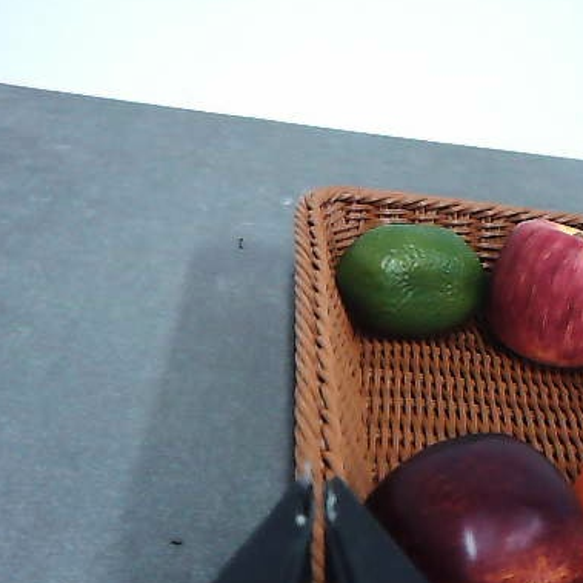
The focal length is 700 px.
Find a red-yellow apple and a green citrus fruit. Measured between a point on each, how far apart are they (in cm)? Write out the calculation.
Red-yellow apple: pixel (565, 291), depth ≈ 33.1 cm
Green citrus fruit: pixel (411, 280), depth ≈ 34.3 cm
Gap across the image ≈ 7.1 cm
Depth gap = 34.3 − 33.1 = 1.2 cm
Total distance = √(gap across the image² + depth gap²) = √(7.1² + 1.2²) = 7.2 cm
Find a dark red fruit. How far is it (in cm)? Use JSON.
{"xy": [489, 526], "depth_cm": 19.4}
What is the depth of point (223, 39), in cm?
67.0
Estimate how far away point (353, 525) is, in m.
0.106
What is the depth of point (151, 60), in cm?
67.9
